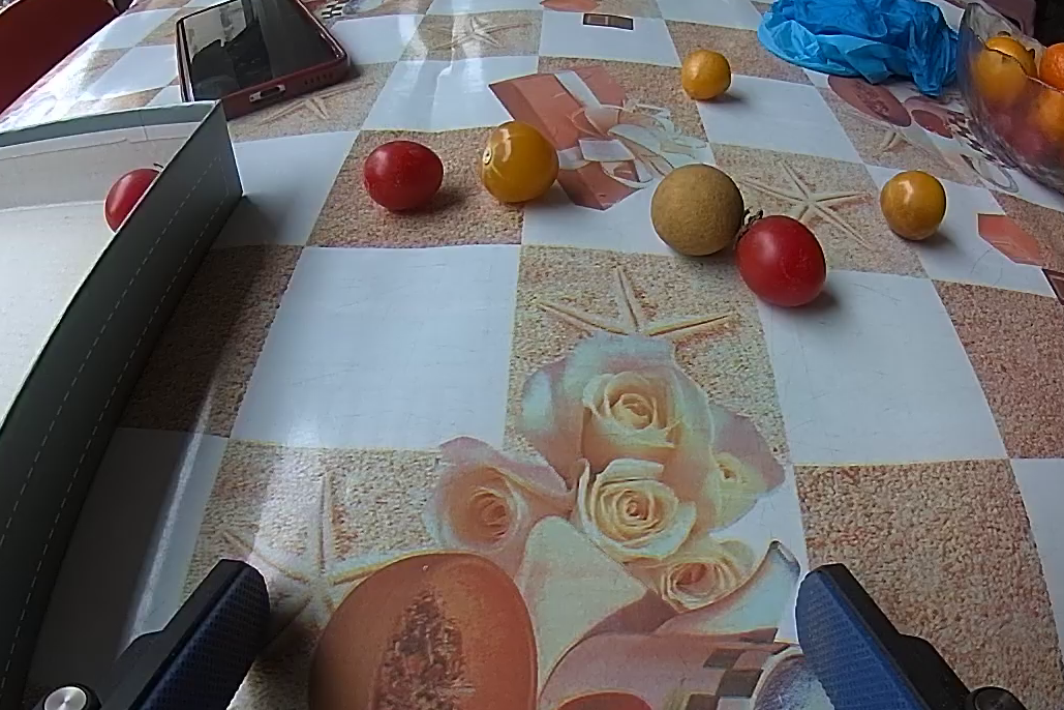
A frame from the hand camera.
Operator: Would a 5 cm slot accommodate the brown round fruit at [694, 202] widthwise? Answer yes or no.
Robot: yes
Operator: Depth estimate for the phone at [257, 48], please.
Robot: about 25.2 cm
Operator: How far is the brown round fruit at [694, 202] from me, looking through this camera?
Robot: about 15.4 cm
Operator: How far into the scene is the red tomato at [781, 258], counting from the camera?
Robot: about 14.6 cm
